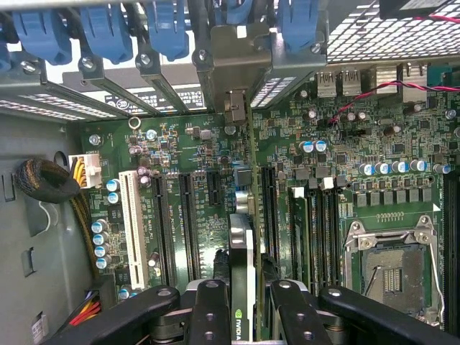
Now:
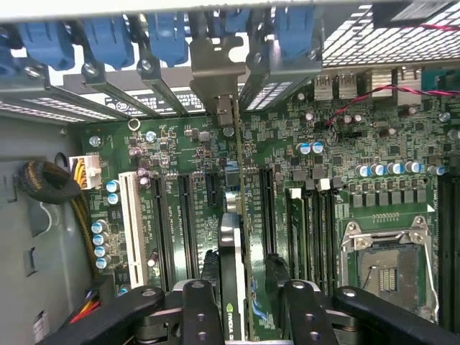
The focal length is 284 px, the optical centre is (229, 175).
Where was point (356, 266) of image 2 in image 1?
[360, 266]
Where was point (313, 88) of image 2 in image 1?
[316, 85]
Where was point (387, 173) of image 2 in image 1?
[392, 172]
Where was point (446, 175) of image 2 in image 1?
[452, 174]
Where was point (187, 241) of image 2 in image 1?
[189, 241]
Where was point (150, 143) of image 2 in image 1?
[151, 141]
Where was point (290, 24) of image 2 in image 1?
[294, 16]
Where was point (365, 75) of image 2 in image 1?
[369, 71]
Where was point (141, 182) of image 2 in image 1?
[142, 181]
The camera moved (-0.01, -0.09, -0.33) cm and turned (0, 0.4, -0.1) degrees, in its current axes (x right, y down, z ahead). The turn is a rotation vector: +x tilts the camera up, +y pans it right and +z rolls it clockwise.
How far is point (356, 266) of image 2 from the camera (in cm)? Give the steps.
Match in image 1: (360, 266)
Lens distortion: small
With the camera's turn undone = (360, 266) rotated by (0, -0.4, 0.1) degrees = (357, 266)
Disparity in x = 357 - 356 = 1 px, too small to triangulate
Depth by eye ≈ 22.7 cm
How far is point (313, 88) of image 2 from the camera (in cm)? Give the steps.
Match in image 1: (316, 85)
Lens distortion: small
With the camera's turn undone = (316, 85) rotated by (0, -0.4, 0.1) degrees = (314, 85)
Disparity in y = 85 - 88 = -3 px, too small to triangulate
Depth by eye ≈ 20.1 cm
